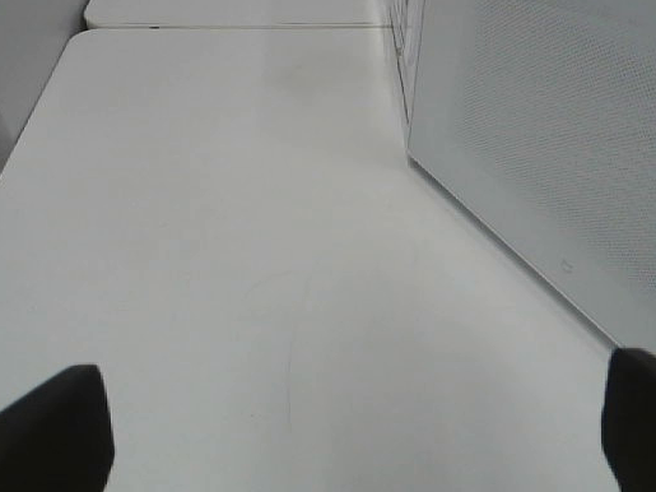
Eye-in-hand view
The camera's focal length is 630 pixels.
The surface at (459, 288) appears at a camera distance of 0.451 meters.
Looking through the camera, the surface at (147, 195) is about 0.520 meters away.
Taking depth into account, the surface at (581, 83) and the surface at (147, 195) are 0.340 meters apart.
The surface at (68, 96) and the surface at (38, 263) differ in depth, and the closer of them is the surface at (38, 263).
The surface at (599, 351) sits 0.415 meters from the camera.
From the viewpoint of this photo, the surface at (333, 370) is 0.408 meters away.
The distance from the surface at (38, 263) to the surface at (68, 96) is 0.213 meters.
